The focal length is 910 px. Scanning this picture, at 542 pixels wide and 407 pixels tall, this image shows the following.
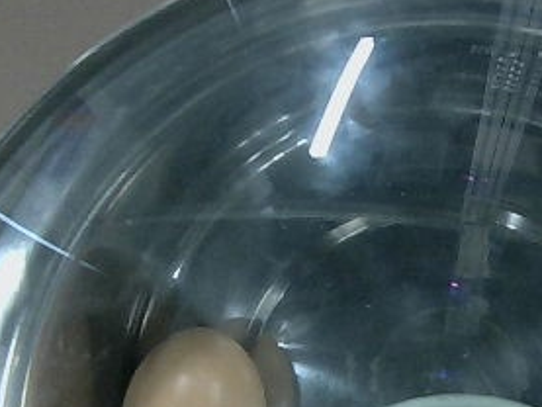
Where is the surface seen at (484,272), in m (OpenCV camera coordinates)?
(0.067, 0.022, 0.280)

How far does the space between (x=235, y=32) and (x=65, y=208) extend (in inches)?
2.25

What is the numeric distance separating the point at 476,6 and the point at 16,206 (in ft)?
0.370

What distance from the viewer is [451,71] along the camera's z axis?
23.0 cm

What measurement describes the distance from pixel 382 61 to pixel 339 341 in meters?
0.103

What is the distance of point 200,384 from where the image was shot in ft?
0.868

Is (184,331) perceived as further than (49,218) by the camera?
Yes

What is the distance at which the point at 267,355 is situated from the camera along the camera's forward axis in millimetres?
290

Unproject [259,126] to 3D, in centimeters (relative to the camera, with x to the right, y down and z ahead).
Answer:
(-0.3, -2.0, 24.2)

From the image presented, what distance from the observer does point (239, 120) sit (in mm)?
236

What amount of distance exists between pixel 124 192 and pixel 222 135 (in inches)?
1.12

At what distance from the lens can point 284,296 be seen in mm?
289

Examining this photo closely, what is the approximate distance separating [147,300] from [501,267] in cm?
10.8

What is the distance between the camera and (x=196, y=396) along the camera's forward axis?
263 millimetres

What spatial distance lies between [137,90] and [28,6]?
16.3 cm

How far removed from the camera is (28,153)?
0.208 metres

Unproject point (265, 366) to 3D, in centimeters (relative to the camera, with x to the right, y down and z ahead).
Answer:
(-0.2, 5.2, 28.9)

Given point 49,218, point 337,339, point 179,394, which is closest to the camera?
point 49,218

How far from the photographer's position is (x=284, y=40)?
0.216 metres

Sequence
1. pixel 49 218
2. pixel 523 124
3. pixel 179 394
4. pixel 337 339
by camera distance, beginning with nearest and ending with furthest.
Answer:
pixel 49 218 → pixel 523 124 → pixel 179 394 → pixel 337 339

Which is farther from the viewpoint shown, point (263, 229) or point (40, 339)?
point (263, 229)

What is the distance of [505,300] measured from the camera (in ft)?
0.919

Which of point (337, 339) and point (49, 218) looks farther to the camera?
point (337, 339)
